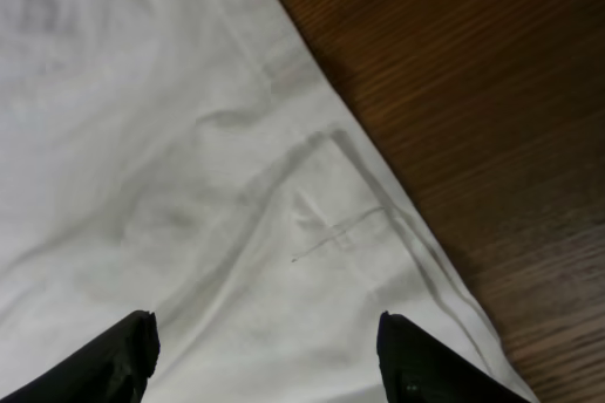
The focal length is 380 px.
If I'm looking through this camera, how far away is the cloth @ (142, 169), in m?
0.193 metres
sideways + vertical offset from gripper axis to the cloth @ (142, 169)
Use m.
left by 0.064 metres / up by 0.001 metres
